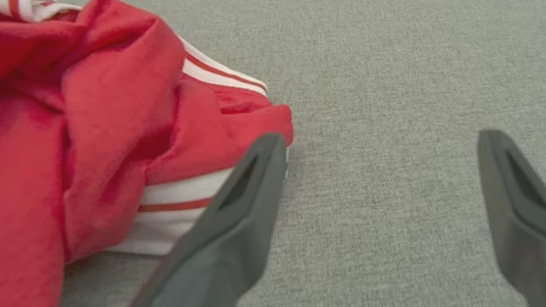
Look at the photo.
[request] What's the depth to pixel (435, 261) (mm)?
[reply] 191 mm.
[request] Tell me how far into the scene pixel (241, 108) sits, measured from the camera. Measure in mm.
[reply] 225 mm, roughly.
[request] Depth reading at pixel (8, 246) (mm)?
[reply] I'd estimate 174 mm.
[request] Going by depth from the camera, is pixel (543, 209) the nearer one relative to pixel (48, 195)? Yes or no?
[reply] Yes.
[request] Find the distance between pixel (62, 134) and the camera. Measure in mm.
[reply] Depth: 195 mm.
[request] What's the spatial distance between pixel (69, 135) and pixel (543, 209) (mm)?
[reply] ~170 mm
